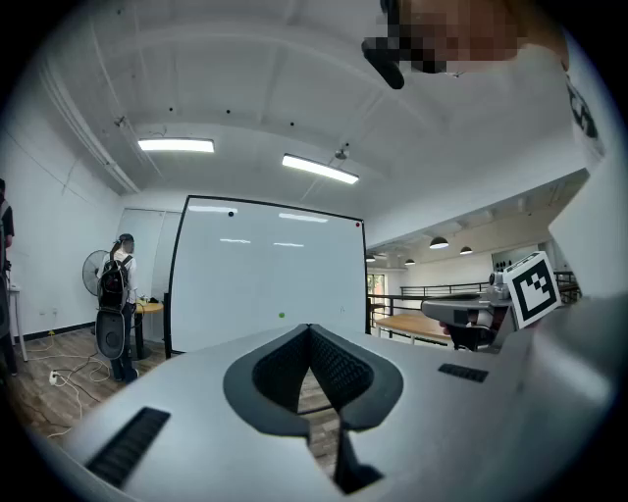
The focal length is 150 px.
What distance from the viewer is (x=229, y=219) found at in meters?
0.754

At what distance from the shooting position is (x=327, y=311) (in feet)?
2.750

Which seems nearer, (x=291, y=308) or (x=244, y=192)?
(x=291, y=308)

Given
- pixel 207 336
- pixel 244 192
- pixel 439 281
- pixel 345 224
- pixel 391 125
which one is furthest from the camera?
pixel 439 281

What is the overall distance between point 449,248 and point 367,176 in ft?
16.408

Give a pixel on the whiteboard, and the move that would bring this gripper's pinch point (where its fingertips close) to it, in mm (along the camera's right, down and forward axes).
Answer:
(266,285), offset (-255, 131, 645)

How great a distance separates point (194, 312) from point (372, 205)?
374.2 cm

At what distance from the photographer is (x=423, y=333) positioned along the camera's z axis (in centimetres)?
112.4

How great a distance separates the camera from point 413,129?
178.9 cm

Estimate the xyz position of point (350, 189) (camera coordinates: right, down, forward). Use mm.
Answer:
(909, -1487, 3364)

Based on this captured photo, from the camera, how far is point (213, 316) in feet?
2.068

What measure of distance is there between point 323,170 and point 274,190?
5.544 feet

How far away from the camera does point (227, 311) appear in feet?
2.165

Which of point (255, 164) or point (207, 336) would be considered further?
point (255, 164)

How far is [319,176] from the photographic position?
2.905 meters

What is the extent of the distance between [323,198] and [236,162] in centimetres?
214.9

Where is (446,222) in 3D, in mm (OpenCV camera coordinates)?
(2180, -476, 1911)

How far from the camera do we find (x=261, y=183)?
118.88 inches

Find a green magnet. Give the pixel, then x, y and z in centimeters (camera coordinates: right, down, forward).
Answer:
[283,315], at (-16.0, 34.4, 75.0)
